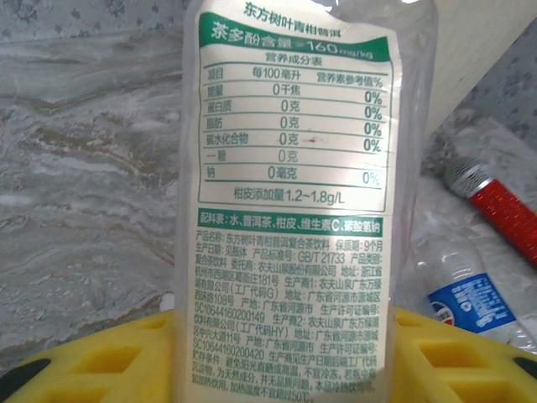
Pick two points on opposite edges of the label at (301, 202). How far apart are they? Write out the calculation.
Actual span ≈ 3.9 cm
Opposite edges: (191, 200), (392, 204)
Apparent span = √((392 - 191)² + (204 - 200)²) = 201 px
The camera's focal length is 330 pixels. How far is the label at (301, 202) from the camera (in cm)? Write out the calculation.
Distance = focal length · actual span / apparent span = 330 · 3.9 / 201 = 6.4 cm
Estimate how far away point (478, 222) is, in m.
0.398
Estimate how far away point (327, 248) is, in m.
0.060
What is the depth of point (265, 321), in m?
0.060
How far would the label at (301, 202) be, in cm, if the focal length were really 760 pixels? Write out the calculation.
Distance = focal length · actual span / apparent span = 760 · 3.9 / 201 = 14.7 cm
